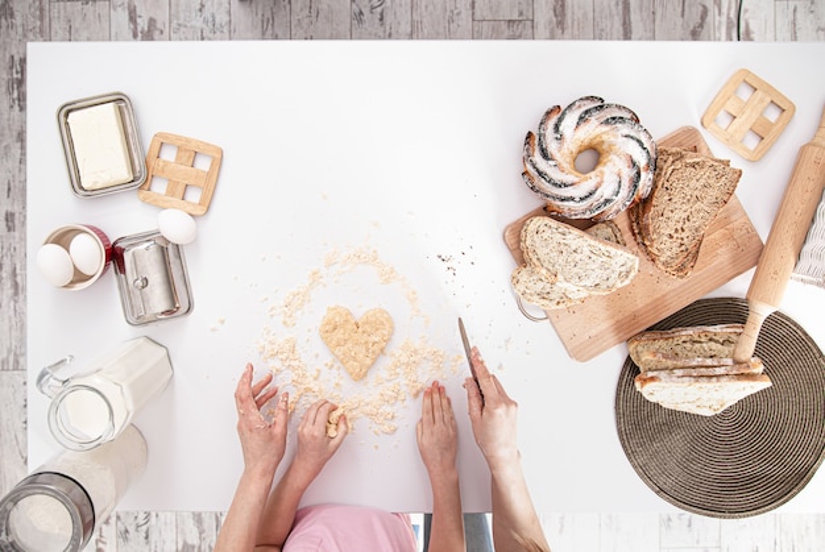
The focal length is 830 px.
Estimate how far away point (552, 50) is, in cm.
132.9
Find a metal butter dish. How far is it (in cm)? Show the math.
Pixel: (102, 145)
Edges: (91, 98), (112, 193)
Span in pixels = √((112 - 91)² + (193 - 98)²) = 97 px
Actual span ≈ 15.2 cm
Depth = focal length × actual span / span in pixels = 830 × 15.2 / 97 = 130.1 cm
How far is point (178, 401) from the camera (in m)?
1.354
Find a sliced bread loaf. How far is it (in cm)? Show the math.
Pixel: (701, 391)
Edges: (639, 391), (770, 385)
Span in pixels = √((770 - 639)² + (391 - 385)²) = 131 px
Actual span ≈ 20.5 cm
Depth = focal length × actual span / span in pixels = 830 × 20.5 / 131 = 129.9 cm
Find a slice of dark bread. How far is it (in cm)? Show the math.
Pixel: (682, 207)
Edges: (656, 266), (705, 156)
Span in pixels = √((705 - 656)² + (266 - 156)²) = 120 px
Actual span ≈ 19.1 cm
Depth = focal length × actual span / span in pixels = 830 × 19.1 / 120 = 132.1 cm
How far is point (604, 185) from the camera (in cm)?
127.4
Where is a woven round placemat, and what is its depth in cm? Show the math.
Pixel: (739, 432)
Edges: (647, 482), (824, 364)
Span in pixels = √((824 - 647)² + (482 - 364)²) = 213 px
Actual span ≈ 34.6 cm
Depth = focal length × actual span / span in pixels = 830 × 34.6 / 213 = 134.8 cm
